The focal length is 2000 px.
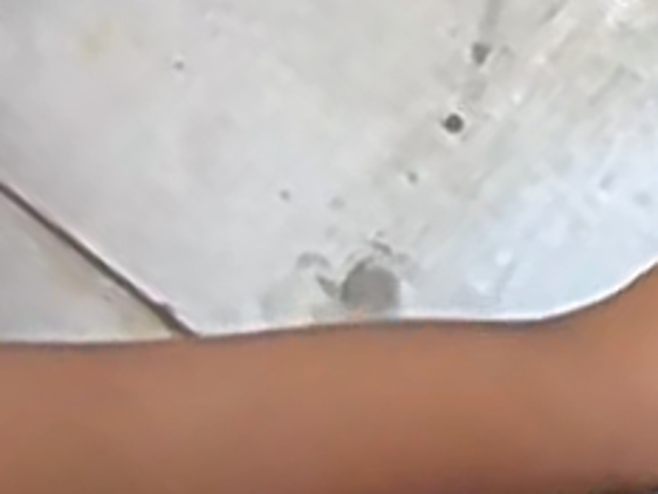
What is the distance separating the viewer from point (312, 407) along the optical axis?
39.8 cm

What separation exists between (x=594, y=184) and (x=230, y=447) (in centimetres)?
30.7

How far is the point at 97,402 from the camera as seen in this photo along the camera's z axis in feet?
1.265

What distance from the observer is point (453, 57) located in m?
0.686

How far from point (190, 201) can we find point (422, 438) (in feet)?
0.890

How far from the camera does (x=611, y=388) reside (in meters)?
0.417

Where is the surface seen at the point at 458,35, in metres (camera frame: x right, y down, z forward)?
(0.045, -0.073, 0.688)

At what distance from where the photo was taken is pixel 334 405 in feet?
1.311

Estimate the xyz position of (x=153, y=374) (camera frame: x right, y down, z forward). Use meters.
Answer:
(-0.034, 0.025, 0.392)

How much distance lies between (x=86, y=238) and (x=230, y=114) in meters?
0.064

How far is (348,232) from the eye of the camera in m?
0.663

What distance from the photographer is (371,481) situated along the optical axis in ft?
1.342

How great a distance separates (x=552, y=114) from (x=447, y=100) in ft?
0.118

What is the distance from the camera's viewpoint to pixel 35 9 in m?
0.694

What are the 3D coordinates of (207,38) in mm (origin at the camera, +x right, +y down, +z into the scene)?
(-42, -72, 689)

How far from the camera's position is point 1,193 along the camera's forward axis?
0.669 meters
